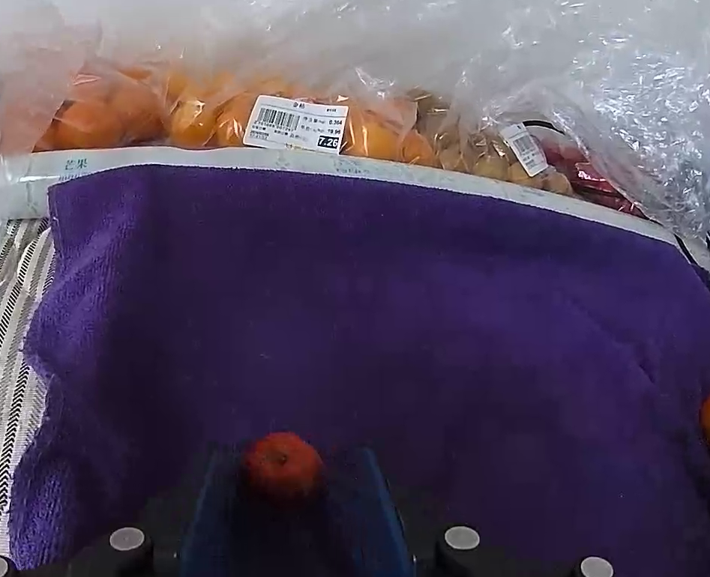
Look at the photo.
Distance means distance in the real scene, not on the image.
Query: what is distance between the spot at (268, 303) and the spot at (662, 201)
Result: Somewhere around 11.5 in.
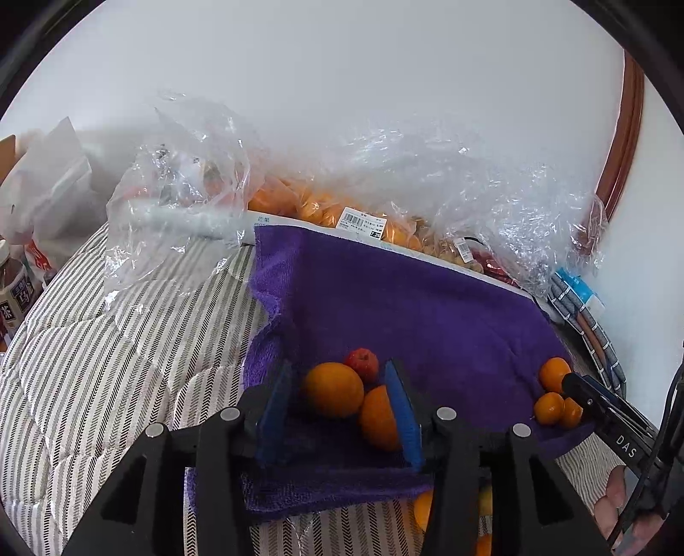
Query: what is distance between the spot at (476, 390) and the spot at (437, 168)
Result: Somewhere around 12.5 in.
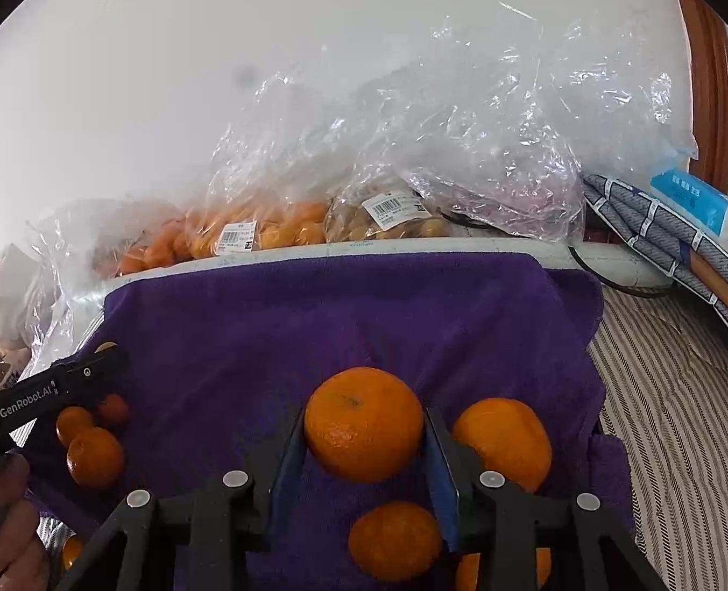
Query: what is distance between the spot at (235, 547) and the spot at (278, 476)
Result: Somewhere around 1.0 in.
